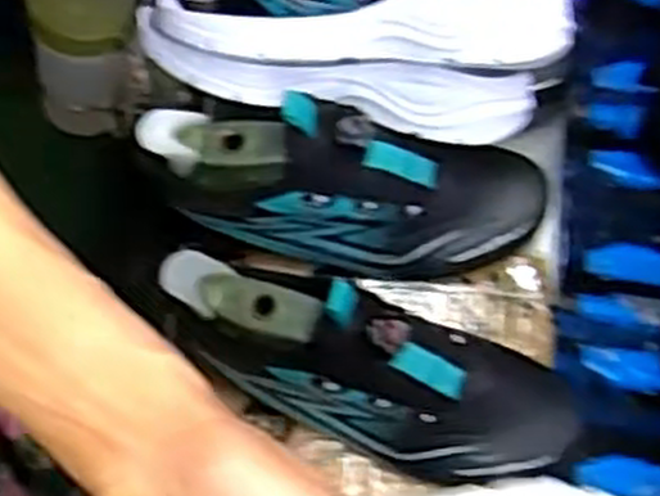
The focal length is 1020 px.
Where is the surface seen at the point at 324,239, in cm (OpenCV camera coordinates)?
(-0.4, -0.5, 59.9)

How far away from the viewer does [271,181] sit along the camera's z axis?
56.8cm

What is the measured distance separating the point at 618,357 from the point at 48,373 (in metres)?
0.422

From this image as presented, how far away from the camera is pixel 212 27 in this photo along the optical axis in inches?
22.27

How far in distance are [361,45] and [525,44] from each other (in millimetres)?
88

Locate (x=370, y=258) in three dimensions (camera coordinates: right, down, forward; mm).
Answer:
(24, 6, 610)

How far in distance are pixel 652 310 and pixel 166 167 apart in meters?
0.320

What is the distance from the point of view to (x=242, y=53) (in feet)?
1.862

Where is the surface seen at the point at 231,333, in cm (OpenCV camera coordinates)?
(-5.2, 4.5, 54.0)

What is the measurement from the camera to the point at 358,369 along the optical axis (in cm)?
53.4

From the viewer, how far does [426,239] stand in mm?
604

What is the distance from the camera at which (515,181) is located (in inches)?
24.38

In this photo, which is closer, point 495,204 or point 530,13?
point 530,13

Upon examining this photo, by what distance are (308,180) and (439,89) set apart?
3.45 inches

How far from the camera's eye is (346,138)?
0.541 metres

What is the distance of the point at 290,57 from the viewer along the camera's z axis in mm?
564

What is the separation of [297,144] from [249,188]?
0.127ft

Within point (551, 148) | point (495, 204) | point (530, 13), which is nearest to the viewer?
point (530, 13)

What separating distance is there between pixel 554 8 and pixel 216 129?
0.627 feet

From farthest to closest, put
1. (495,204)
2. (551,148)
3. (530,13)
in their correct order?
(551,148), (495,204), (530,13)

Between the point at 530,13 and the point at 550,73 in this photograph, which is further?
the point at 550,73

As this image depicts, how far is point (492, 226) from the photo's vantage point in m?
0.608
